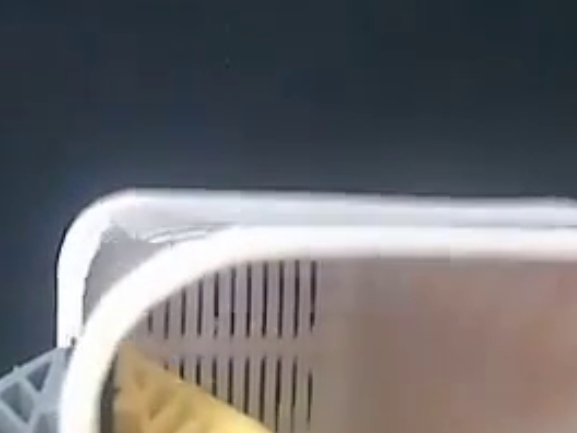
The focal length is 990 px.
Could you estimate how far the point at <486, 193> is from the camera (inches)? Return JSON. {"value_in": 10.0}
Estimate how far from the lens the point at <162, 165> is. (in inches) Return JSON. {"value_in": 9.3}
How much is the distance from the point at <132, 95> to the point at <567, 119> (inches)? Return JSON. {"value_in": 4.3}
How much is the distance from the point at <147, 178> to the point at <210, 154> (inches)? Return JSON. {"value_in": 0.6}
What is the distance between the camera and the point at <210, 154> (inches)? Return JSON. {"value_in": 9.4}
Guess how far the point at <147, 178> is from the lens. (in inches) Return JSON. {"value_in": 9.3}
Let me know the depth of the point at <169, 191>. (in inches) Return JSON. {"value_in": 9.3}
